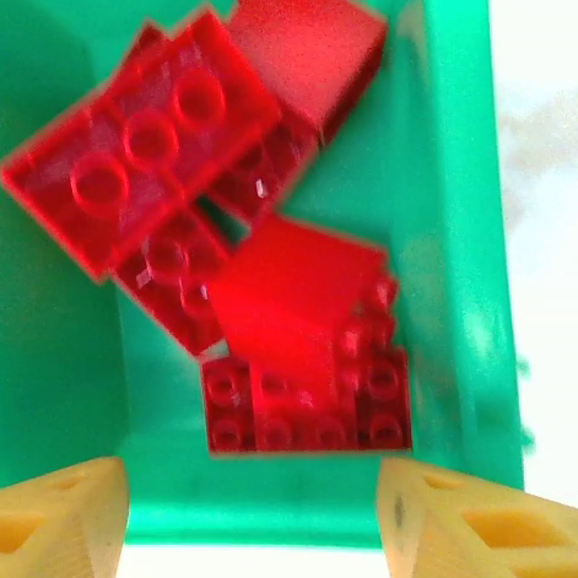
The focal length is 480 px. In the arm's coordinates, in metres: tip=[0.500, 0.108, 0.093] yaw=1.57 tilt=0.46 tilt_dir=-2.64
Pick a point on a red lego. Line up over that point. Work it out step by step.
Red lego: pixel (139, 150)
Where the gripper would land: (292, 407)
Offset right in the picture ≈ -0.032 m
Offset up in the picture ≈ 0.070 m
Picture right, in the arm's axes = (cos(yaw), sin(yaw)) = (cos(1.57), sin(1.57)) = (0.001, 1.000)
Picture up, in the arm's axes = (-sin(yaw), cos(yaw)) = (-1.000, 0.001)
Move = offset right × picture right + offset up × picture up = -0.032 × (0.001, 1.000) + 0.070 × (-1.000, 0.001) = (-0.070, -0.032) m
Target = tip + move = (0.500, 0.108) + (-0.070, -0.032) = (0.430, 0.076) m
Distance to move = √((-0.070)² + (-0.032)²) = 0.077 m
Lined up before the move (within 0.02 m)? 0.077 ≥ 0.02, so no
